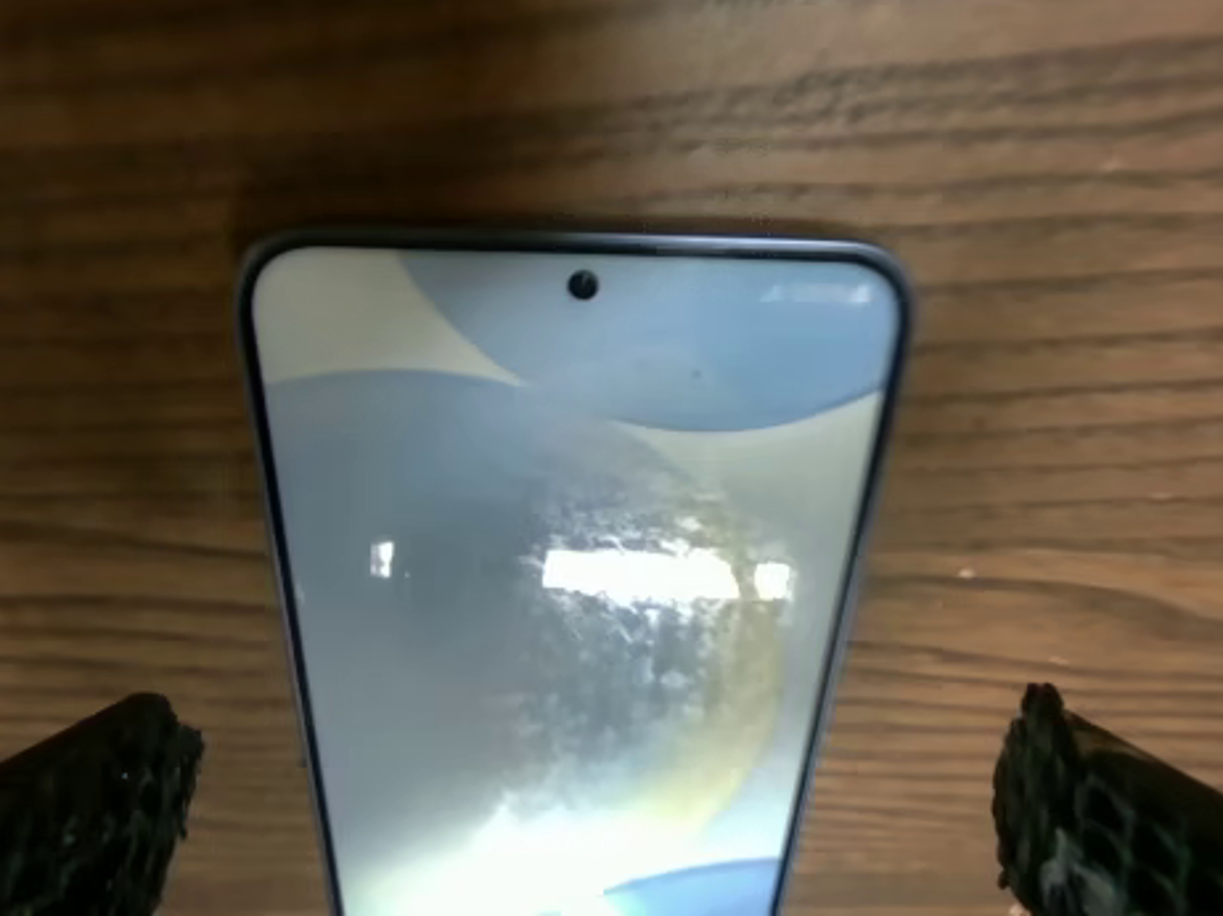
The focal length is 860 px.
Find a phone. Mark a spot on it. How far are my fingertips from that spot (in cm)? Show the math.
Where the fingertips would meet: at (597, 745), depth ≈ 9.5 cm
Phone: at (570, 411), depth ≈ 10.1 cm
Forward = object depth - fingertip depth = 10.1 - 9.5 = 0.6 cm
Right of the fingertips ≈ -0.3 cm
Down from the fingertips ≈ -3.7 cm
Total distance = √(forward² + right² + down²) = √(0.6² + (-0.3)² + (-3.7)²) = 3.8 cm
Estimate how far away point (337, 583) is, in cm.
11.1
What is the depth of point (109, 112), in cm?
9.0
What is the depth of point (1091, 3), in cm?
9.2
